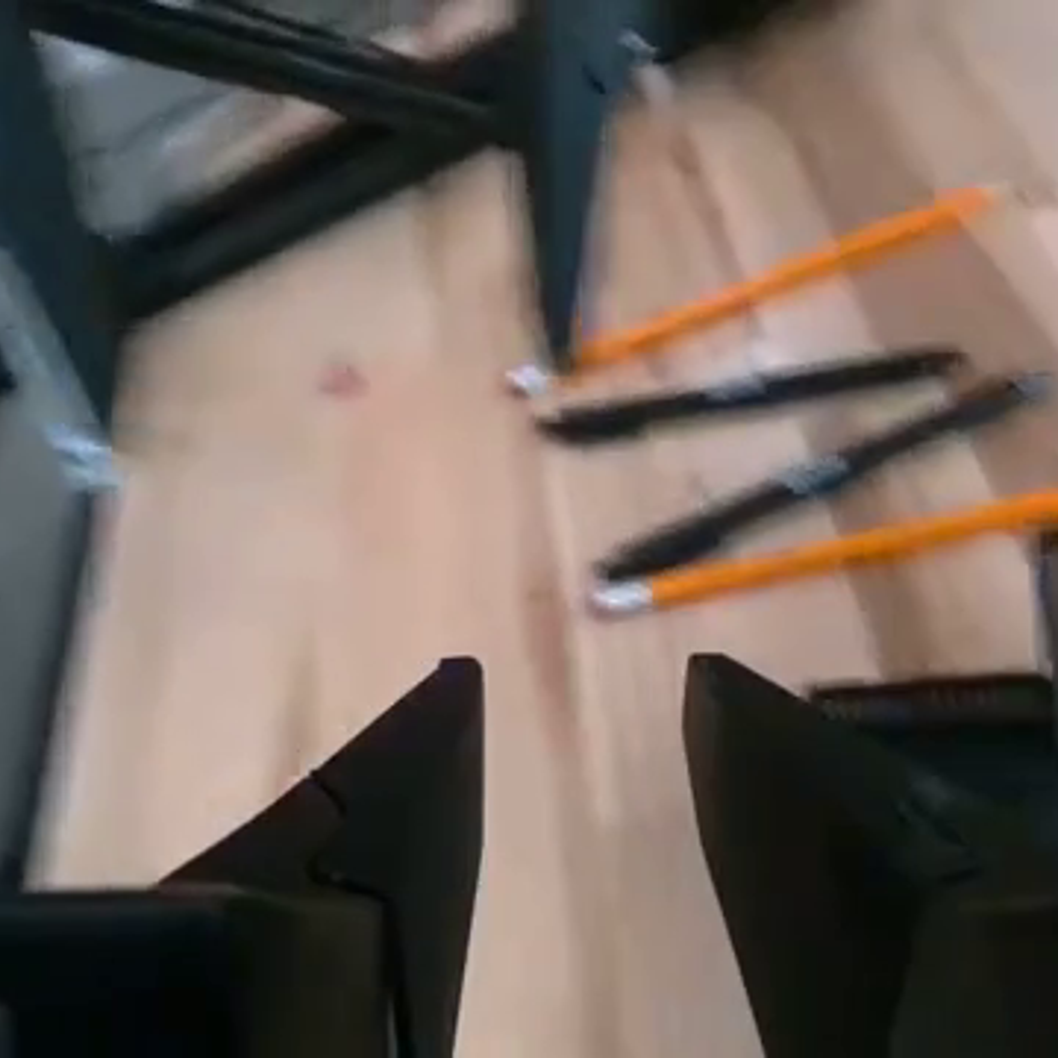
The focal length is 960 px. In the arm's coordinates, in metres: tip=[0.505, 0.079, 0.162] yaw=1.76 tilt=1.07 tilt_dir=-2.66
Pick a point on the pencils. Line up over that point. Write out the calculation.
Pencils: pixel (930, 524)
Spot straight below the gripper: (873, 971)
Error right in the picture ≈ 0.042 m
Error up in the picture ≈ 0.112 m
Picture right, in the arm's axes = (cos(yaw), sin(yaw)) = (cos(1.76), sin(1.76)) = (-0.188, 0.982)
Picture up, in the arm's axes = (-sin(yaw), cos(yaw)) = (-0.982, -0.188)
Move = error right * picture right + error up * picture up = 0.042 * (-0.188, 0.982) + 0.112 * (-0.982, -0.188) = (-0.118, 0.020) m
Goal = tip + move = (0.505, 0.079) + (-0.118, 0.020) = (0.387, 0.099) m
Distance to move = sqrt((-0.118)^2 + 0.020^2) = 0.120 m
Lined up already (within 0.02 m)? 0.120 >= 0.02, so no
